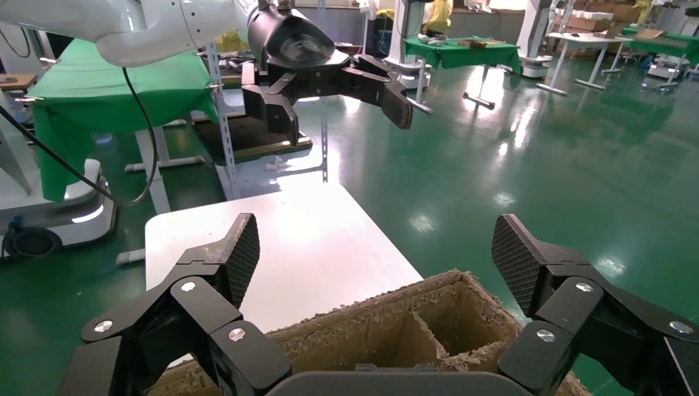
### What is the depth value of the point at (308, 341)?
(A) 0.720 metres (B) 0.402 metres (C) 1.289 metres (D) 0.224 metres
(B) 0.402 metres

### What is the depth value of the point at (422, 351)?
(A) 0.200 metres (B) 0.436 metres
(B) 0.436 metres

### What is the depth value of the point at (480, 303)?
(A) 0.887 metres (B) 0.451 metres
(B) 0.451 metres

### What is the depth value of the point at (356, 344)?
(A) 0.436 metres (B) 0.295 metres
(A) 0.436 metres

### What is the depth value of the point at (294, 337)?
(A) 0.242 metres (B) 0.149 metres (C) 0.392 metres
(C) 0.392 metres

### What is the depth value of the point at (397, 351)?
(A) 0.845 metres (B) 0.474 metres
(B) 0.474 metres

